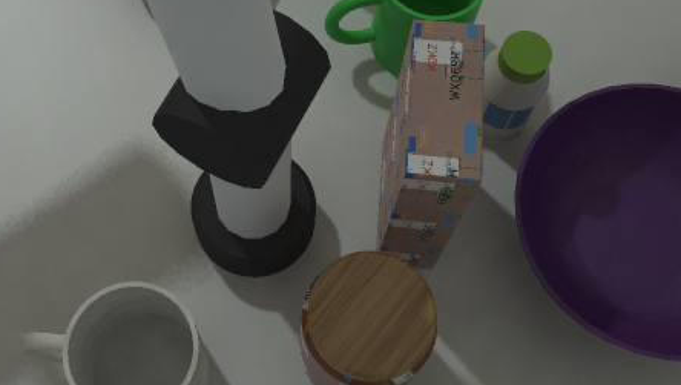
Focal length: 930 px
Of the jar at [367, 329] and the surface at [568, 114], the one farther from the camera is the surface at [568, 114].
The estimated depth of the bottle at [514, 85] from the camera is 0.581 m.
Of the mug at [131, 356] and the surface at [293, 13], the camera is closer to the mug at [131, 356].
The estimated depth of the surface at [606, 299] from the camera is 0.616 m.
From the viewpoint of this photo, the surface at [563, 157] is 0.629 m away.
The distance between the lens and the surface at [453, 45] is 0.487 m.
